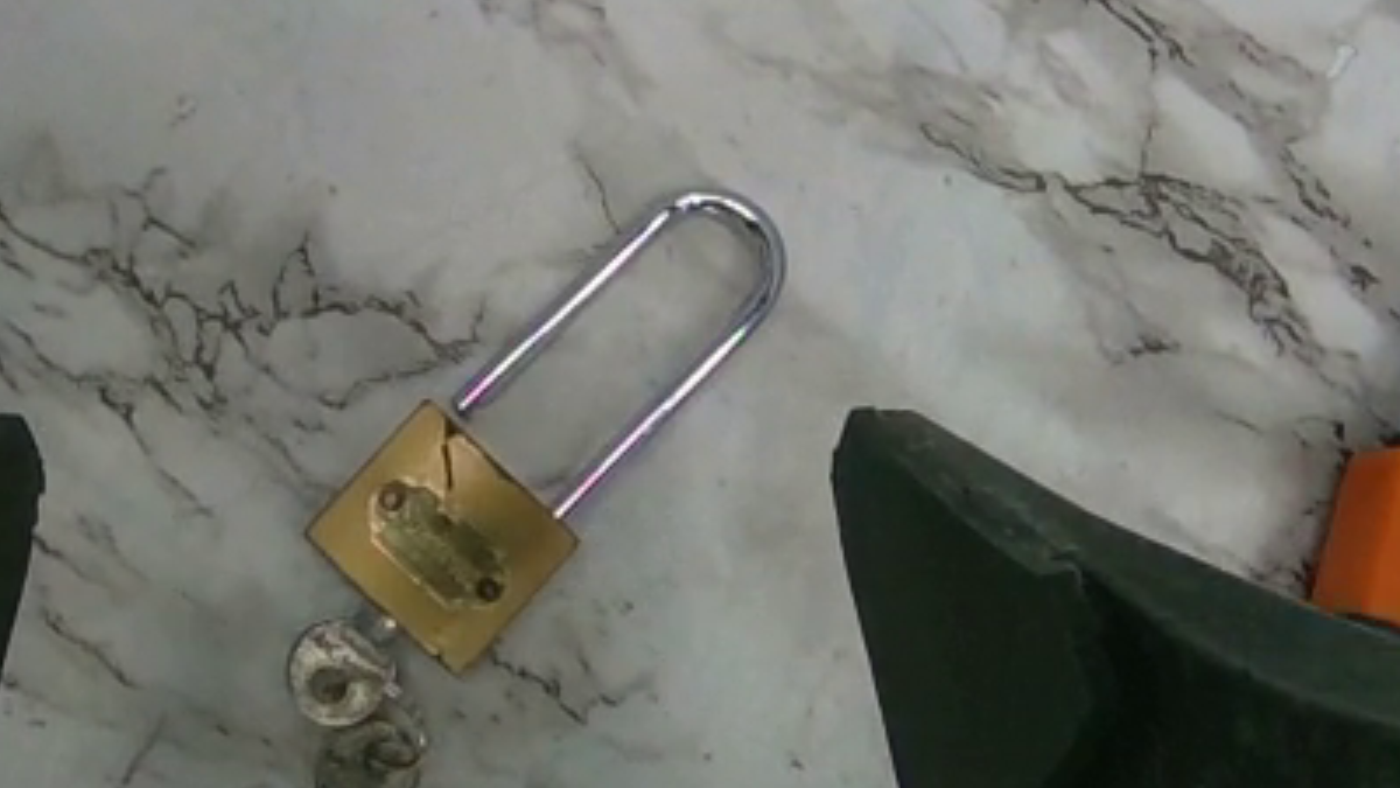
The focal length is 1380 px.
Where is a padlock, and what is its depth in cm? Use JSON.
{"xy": [435, 527], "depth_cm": 19.0}
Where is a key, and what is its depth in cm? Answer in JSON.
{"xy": [372, 761], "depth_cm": 19.5}
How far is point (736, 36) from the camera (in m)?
0.214
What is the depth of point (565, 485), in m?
0.203
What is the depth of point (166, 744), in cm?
19.6
